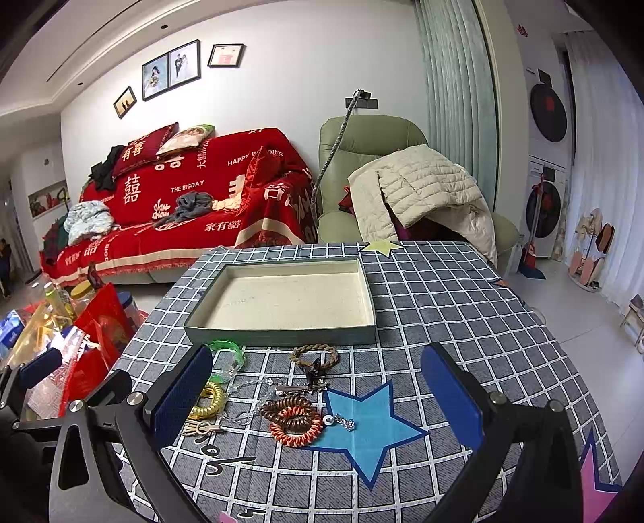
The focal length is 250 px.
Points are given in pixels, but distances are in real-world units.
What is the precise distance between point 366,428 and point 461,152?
5.313ft

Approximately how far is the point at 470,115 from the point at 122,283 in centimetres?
254.6

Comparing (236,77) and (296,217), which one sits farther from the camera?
(236,77)

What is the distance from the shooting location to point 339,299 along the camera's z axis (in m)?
0.440

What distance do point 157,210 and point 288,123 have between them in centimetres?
125.6

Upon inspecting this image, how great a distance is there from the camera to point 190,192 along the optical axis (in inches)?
58.87

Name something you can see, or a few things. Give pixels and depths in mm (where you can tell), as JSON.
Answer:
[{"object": "empty grey-green tray", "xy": [282, 336], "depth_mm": 336}, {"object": "green bangle", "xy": [228, 345]}, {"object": "clear bead chain", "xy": [250, 388]}, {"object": "braided brown bracelet", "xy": [316, 354]}, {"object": "yellow coil hair tie", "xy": [209, 400]}]

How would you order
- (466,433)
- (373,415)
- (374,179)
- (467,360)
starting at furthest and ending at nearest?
1. (374,179)
2. (467,360)
3. (373,415)
4. (466,433)

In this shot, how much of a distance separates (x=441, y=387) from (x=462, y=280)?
1.506 feet

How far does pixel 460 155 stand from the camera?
1.241 meters

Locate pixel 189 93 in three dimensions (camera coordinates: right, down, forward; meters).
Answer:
(-1.108, -1.596, 1.532)

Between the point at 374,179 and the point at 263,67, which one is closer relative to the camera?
the point at 374,179

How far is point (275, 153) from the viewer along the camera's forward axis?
160.4 cm

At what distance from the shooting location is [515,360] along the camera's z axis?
0.261 meters

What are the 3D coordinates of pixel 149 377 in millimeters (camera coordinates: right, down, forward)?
(-251, 156, 290)

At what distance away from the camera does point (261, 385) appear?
0.952 feet

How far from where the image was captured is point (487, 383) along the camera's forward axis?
0.801ft

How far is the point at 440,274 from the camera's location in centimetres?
48.7
